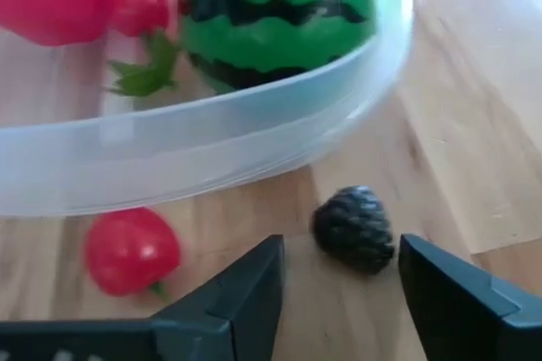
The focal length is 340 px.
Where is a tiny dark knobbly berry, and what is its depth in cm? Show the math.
Location: (353, 228)
Opposite edges: (329, 199), (386, 265)
Size in pixels = √((386 - 329)² + (265 - 199)²) = 87 px
True size ≈ 2.7 cm
Depth = focal length · true size / size in pixels = 340 · 2.7 / 87 = 10.6 cm
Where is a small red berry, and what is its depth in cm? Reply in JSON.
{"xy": [131, 251], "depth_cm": 9.2}
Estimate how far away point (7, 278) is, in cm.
10.7
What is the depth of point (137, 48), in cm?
14.3
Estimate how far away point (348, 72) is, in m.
0.086
